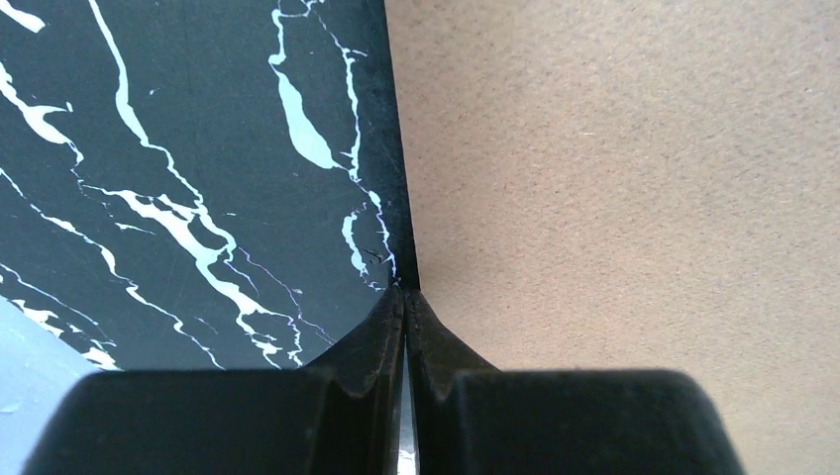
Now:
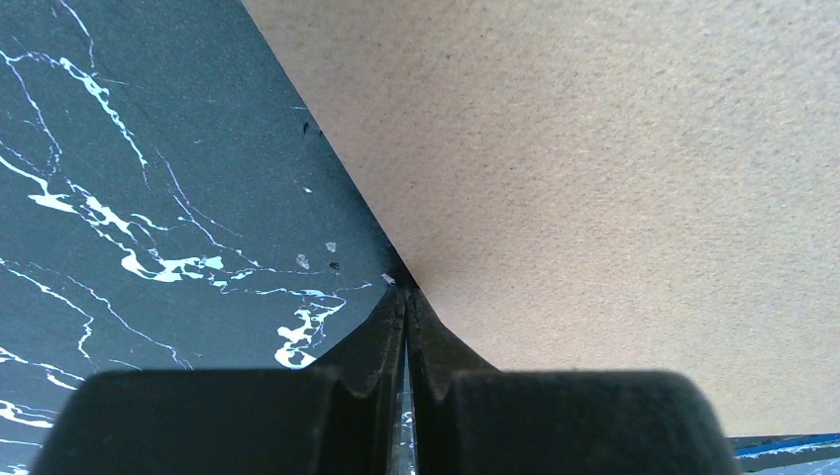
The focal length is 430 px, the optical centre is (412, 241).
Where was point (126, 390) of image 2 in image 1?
on the gripper
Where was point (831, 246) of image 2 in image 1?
out of view
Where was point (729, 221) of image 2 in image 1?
out of view
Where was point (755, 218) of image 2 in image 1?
out of view
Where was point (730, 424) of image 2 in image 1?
out of view
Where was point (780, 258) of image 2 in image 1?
out of view
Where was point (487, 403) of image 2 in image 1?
on the gripper
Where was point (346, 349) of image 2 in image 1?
on the gripper
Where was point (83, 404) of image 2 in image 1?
on the gripper
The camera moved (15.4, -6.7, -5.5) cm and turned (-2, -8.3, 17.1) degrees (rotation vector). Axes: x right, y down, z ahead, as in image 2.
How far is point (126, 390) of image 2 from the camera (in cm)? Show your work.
Match in image 1: it moves with the camera, so can't triangulate
Estimated depth ≈ 3.2 cm
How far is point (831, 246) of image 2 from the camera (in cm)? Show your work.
Match in image 1: out of view, so can't triangulate
Estimated depth ≈ 12.7 cm
